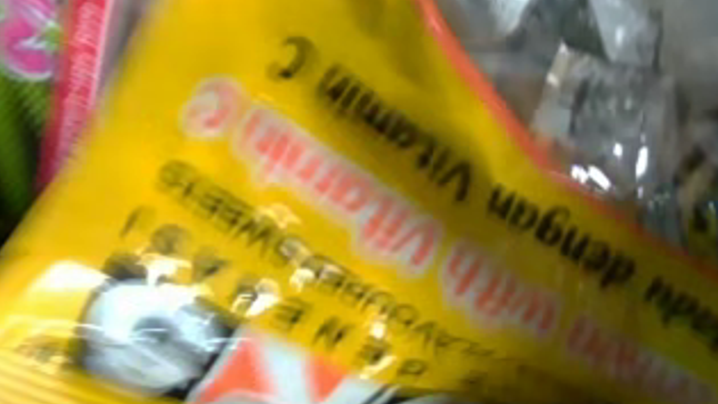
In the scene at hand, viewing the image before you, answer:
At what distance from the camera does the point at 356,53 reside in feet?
0.268

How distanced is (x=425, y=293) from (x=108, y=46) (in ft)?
0.212

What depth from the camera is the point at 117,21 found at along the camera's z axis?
11.5 centimetres

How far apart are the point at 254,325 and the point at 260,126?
0.024 meters

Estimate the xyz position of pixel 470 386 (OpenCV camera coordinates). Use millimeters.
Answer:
(14, 23, 91)

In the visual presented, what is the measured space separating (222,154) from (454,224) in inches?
1.07

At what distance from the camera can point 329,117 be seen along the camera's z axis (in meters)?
0.082

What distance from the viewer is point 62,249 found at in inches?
3.49

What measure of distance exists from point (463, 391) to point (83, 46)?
78 millimetres

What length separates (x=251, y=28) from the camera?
8.1cm

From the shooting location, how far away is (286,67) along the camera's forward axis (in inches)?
3.21

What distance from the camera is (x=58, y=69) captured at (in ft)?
0.404

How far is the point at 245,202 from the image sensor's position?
84 mm

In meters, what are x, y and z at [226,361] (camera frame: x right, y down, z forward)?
(-0.016, 0.019, 0.091)

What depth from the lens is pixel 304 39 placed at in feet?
0.266

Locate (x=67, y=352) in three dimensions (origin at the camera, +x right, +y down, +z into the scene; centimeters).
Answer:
(-3.5, 1.8, 9.2)

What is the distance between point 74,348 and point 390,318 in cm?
3.8
